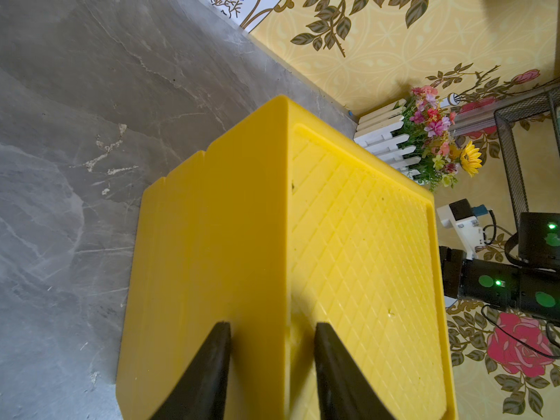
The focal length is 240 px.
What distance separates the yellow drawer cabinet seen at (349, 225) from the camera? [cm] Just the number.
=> 12.1
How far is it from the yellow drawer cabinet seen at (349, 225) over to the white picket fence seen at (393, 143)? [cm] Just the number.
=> 53.0
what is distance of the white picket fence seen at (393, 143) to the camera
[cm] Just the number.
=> 57.0
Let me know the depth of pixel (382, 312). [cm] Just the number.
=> 13.0
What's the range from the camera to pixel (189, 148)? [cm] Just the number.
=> 29.2
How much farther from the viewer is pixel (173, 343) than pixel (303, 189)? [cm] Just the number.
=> 3.2
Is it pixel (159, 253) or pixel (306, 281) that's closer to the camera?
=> pixel (306, 281)
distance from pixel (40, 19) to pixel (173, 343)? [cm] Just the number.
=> 29.9
